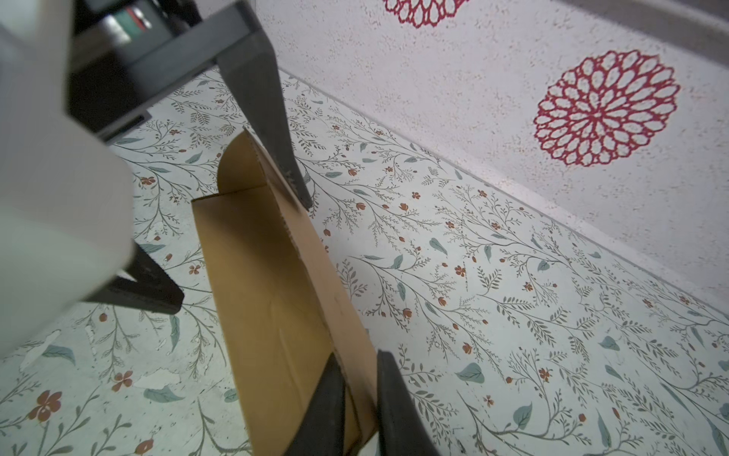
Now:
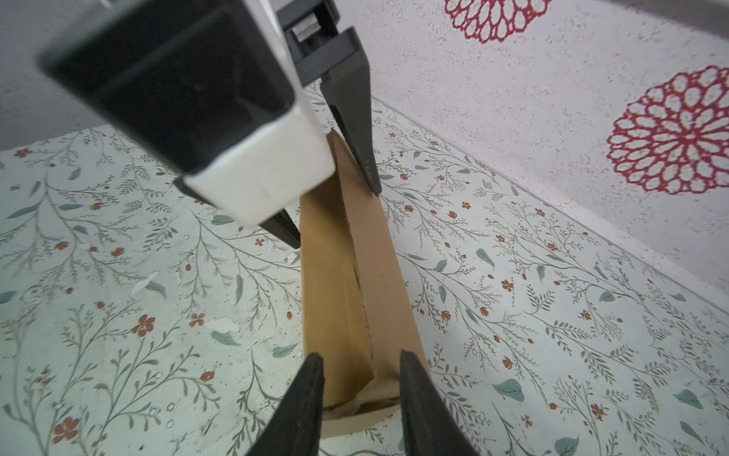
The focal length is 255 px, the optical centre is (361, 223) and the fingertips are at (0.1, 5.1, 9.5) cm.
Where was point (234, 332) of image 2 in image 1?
[174, 384]
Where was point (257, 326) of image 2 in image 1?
[202, 370]
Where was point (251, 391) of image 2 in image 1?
[203, 450]
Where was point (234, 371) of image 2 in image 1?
[178, 432]
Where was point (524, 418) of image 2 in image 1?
[486, 398]
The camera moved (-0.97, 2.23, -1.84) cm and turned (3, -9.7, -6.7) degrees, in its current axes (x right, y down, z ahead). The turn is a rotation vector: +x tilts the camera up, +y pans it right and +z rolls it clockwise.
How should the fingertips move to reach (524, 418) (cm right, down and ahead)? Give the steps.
Match in image 1: (486, 398)
Lens distortion: small
Without the rotation = (486, 398) rotated by (-3, 9.7, 6.7) degrees = (525, 456)
Shift in y = 456 - 418 = 38 px
Pixels from centre = 456 - 223 = 233 px
Depth = (focal length * move down - pixels from centre * move ahead) / shift = (255 * 2.23 - 233 * (-1.84)) / 38 = (568.65 - (-428.72)) / 38 = 997.37 / 38 = 26.2 cm
Right of the camera ~ 16.7 cm
Down from the camera ~ 18.7 cm
From the fingertips = (right, down, depth) - fingertips = (16.7, 18.7, 26.2) - (0.1, 5.1, 9.5) = (16.6, 13.6, 16.7) cm
Would closing now pinch that exact spot? no
